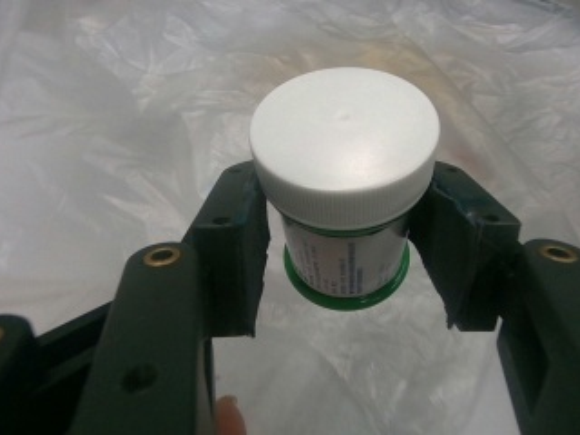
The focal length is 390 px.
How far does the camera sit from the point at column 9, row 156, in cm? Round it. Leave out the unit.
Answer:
23
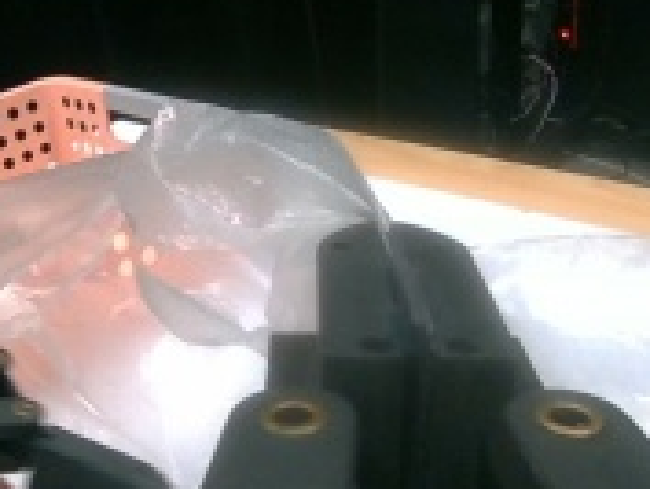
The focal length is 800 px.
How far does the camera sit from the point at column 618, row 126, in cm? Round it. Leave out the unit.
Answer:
205
